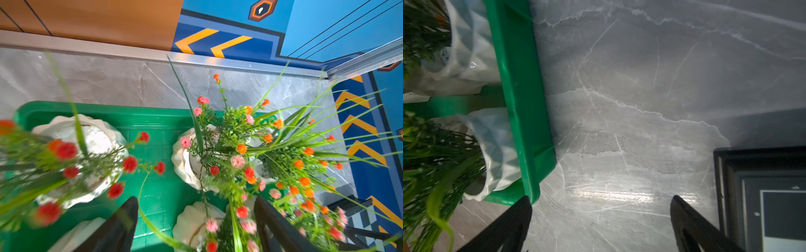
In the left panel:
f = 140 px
Question: Question for the scene: gripper goes 10 cm ahead in its facing direction — is the pot seen at (192, 222) still beyond it?
Answer: no

Question: How much lateral travel brings the tool tip in line with the pot seen at (192, 222) (cm)? Number only. Count right as positive.
Answer: -0.8

